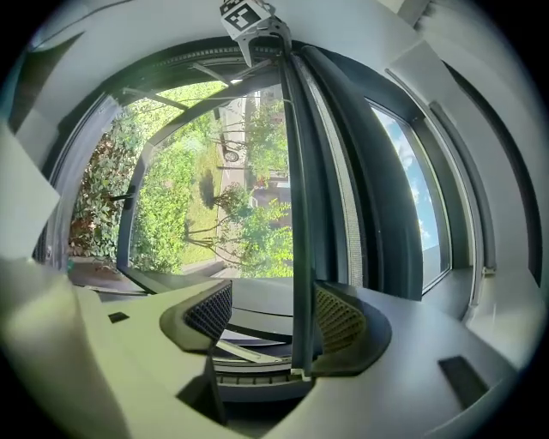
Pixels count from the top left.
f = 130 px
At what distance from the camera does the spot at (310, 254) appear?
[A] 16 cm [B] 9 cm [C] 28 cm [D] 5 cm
B
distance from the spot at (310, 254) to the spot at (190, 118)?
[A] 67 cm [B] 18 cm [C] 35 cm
A
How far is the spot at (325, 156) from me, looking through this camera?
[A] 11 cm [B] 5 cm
A
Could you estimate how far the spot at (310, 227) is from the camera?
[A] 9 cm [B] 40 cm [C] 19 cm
A
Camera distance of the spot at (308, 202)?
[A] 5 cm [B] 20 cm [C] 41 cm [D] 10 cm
D
